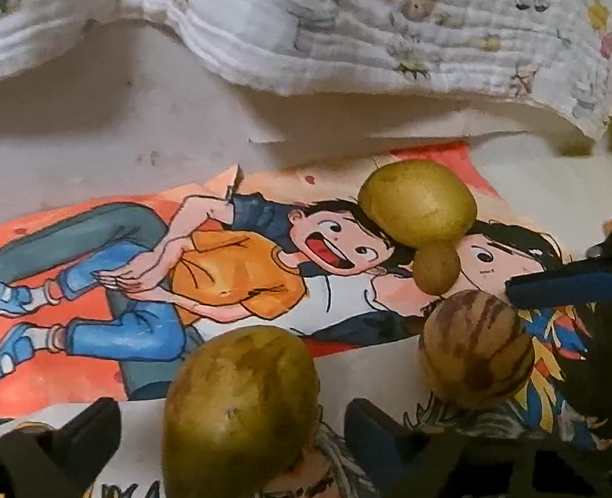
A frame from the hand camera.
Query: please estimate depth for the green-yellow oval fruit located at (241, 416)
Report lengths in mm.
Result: Estimated at 139 millimeters.
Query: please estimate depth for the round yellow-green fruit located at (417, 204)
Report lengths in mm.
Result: Estimated at 267 millimeters.
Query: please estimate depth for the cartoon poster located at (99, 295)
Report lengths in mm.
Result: Estimated at 226 millimeters.
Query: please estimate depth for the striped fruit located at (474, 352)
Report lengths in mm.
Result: Estimated at 177 millimeters.
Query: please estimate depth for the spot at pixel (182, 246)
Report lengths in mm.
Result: Estimated at 269 millimeters.
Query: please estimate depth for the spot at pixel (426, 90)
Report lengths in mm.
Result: Estimated at 301 millimeters.
